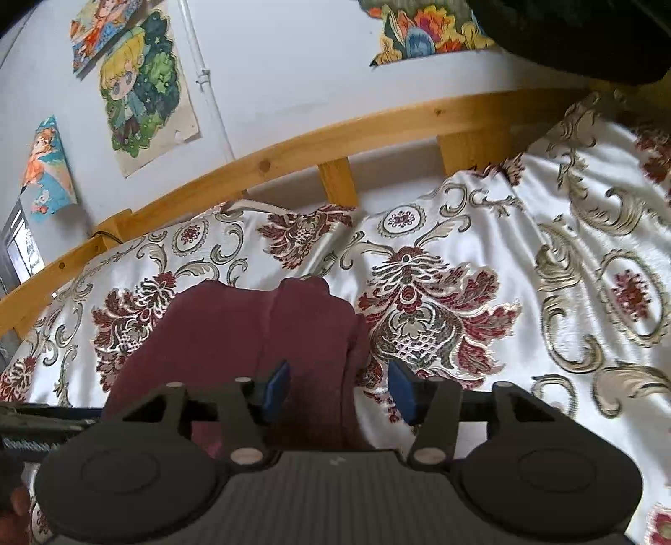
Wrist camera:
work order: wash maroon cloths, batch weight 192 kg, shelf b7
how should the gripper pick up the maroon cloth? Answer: pinch a raised fold gently
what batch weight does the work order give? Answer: the batch weight is 192 kg.
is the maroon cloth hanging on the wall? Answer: no, it's lying on the patterned fabric.
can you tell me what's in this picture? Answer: a black gripper with blue-tipped fingers is in front of a crumpled maroon cloth on a white fabric with red and gold patterns, with a wooden rail and colourful pictures on the wall behind.
Tell me the distance between the camera and the surface at x=585, y=234. (Unit: cm) Answer: That's 21.0 cm.
Compare the depth of the bedspread at x=524, y=294 and the surface at x=212, y=99; which is closer to the camera? Answer: The bedspread at x=524, y=294 is nearer.
what depth is the surface at x=365, y=44 at
(Unit: cm) Answer: About 39.6 cm.
